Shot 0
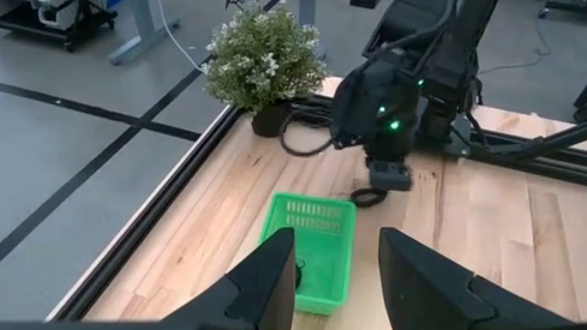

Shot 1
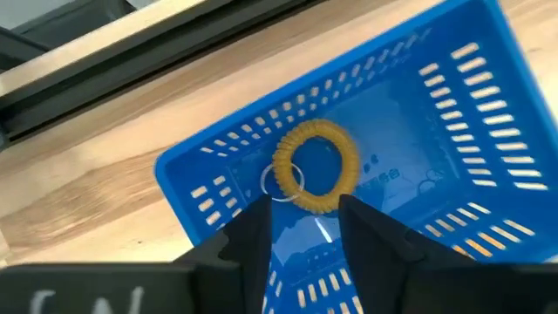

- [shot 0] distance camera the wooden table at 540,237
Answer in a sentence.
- Looking through the camera, the wooden table at 540,237 is about 22.0 inches away.
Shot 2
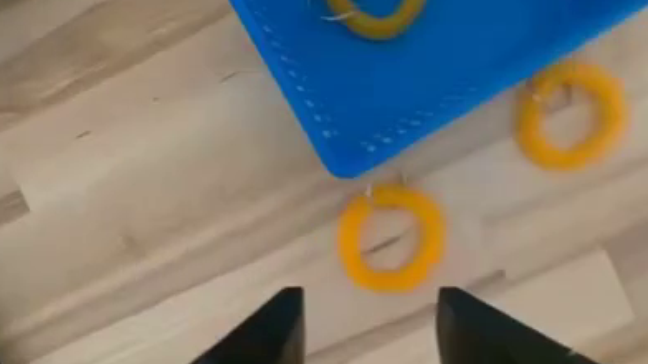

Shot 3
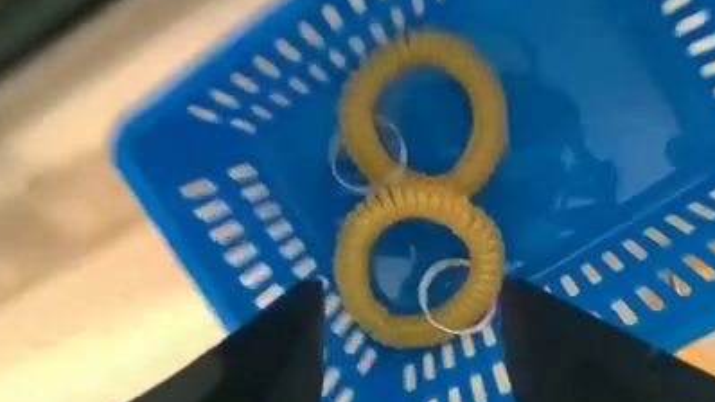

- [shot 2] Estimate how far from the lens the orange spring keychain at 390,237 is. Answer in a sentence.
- In camera coordinates, the orange spring keychain at 390,237 has a depth of 10.6 inches.
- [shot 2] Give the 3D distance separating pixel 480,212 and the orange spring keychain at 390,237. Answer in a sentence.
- Measured in 3D, the distance from pixel 480,212 to the orange spring keychain at 390,237 is 1.8 inches.
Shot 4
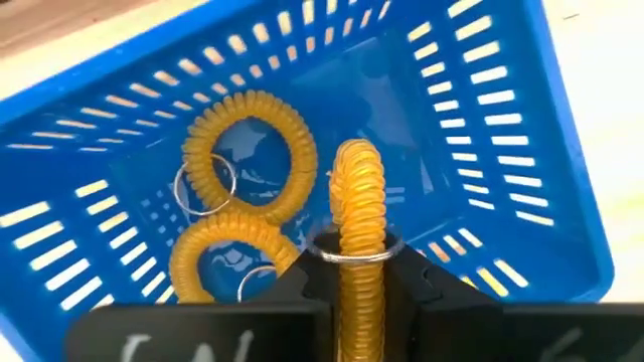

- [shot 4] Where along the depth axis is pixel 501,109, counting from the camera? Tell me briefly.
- Measured from the camera, pixel 501,109 is 3.8 inches away.
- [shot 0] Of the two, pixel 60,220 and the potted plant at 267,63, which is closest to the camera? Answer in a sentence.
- Between pixel 60,220 and the potted plant at 267,63, the one that comes first in depth is the potted plant at 267,63.
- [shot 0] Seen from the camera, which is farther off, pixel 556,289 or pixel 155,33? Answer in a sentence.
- Given pixel 556,289 and pixel 155,33, the farther one from the lens is pixel 155,33.
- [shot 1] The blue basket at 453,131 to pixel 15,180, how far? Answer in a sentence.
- The straight-line distance between the blue basket at 453,131 and pixel 15,180 is 10.3 inches.
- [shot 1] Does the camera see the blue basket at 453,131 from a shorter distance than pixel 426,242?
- No
